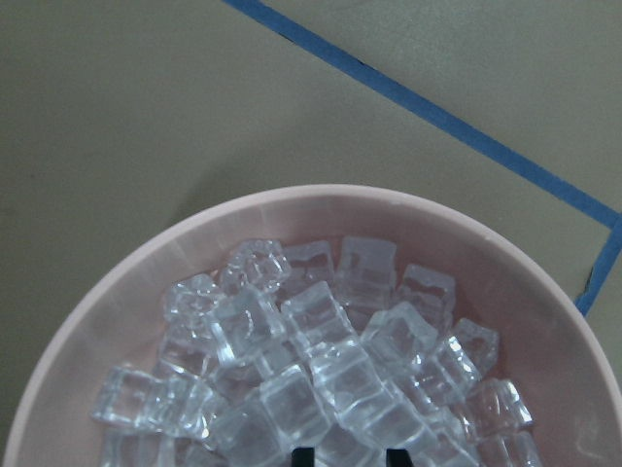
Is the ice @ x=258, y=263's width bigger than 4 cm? no
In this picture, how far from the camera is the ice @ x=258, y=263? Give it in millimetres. 187
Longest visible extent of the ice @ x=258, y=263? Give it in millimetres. 27
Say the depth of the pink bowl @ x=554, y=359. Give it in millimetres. 167
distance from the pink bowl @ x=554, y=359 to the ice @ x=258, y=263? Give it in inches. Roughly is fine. 5
